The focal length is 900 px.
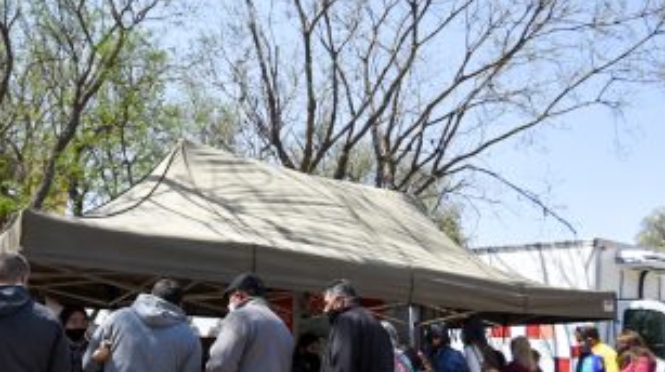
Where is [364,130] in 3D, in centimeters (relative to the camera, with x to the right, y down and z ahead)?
(71, -118, 2001)

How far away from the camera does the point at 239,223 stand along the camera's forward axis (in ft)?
23.7

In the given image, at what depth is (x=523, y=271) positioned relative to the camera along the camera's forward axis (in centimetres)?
1471

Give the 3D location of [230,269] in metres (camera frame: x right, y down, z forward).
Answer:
(-0.70, 0.58, 6.20)

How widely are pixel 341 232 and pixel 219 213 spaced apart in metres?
1.20

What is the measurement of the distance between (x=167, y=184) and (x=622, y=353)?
4348 millimetres

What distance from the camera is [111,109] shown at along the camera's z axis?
42.7 ft

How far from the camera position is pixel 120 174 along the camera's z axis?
1911 centimetres

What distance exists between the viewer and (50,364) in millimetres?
4369

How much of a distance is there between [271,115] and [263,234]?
13704 mm

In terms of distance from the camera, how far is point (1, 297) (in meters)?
4.36

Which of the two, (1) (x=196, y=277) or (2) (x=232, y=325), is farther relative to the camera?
(1) (x=196, y=277)

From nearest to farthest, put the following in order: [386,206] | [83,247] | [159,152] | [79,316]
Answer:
[83,247], [79,316], [386,206], [159,152]

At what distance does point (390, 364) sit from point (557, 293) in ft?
12.4

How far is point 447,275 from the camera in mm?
7585

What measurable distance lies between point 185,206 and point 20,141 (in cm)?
809

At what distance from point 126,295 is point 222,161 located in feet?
5.49

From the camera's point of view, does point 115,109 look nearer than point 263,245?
No

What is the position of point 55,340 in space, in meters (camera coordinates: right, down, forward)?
(-1.37, 0.77, 4.41)

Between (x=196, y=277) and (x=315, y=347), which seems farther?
(x=315, y=347)

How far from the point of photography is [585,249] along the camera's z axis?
44.3ft

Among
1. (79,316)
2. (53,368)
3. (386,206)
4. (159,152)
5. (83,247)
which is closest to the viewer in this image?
(53,368)

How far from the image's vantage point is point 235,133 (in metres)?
22.2
